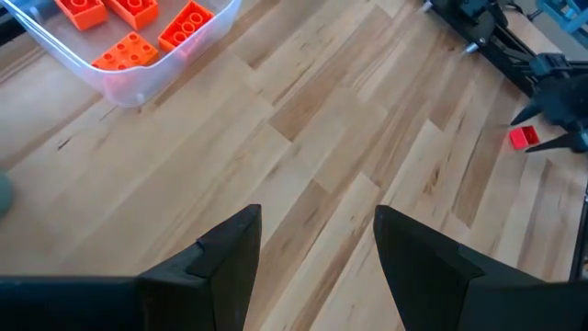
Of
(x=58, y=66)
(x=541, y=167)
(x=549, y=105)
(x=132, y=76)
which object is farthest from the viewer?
(x=541, y=167)

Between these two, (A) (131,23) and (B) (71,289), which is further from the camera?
(A) (131,23)

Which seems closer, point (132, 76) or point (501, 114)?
point (132, 76)

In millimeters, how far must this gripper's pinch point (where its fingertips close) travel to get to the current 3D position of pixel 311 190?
238

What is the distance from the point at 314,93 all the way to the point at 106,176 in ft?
0.830

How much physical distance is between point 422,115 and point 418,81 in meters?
0.058

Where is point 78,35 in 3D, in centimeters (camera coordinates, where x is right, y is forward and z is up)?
(-22.6, 30.5, 13.8)

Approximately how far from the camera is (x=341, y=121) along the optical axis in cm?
38.7

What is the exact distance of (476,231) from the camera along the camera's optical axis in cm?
41.0

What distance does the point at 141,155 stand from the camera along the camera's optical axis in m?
0.297

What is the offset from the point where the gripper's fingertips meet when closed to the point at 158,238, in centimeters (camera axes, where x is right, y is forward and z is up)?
(-14.1, 17.2, -4.8)

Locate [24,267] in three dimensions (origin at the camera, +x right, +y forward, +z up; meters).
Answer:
(-0.225, 0.244, -0.082)

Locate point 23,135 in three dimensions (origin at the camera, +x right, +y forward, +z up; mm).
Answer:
(-249, 268, 30)

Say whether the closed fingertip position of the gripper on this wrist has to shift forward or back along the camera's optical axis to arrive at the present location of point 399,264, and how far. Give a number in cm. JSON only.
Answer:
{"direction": "back", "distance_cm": 2.2}

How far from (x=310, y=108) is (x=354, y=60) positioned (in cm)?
11.2

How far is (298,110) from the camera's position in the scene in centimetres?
37.0

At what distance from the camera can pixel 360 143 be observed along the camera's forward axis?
1.270ft

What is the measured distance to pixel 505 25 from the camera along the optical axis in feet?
1.661

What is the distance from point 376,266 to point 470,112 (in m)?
0.303

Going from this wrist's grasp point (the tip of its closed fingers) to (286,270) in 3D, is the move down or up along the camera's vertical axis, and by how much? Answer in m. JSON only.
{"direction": "down", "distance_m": 0.089}

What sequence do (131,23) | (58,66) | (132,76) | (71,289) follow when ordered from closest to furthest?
(71,289) → (132,76) → (58,66) → (131,23)

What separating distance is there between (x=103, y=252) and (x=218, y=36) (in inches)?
10.13

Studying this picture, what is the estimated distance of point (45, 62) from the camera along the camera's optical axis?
0.291m

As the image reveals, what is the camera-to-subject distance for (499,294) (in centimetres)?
5.3

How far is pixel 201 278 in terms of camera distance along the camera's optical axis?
5.7 centimetres

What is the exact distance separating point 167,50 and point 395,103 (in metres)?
0.303

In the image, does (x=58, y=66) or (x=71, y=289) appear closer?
(x=71, y=289)
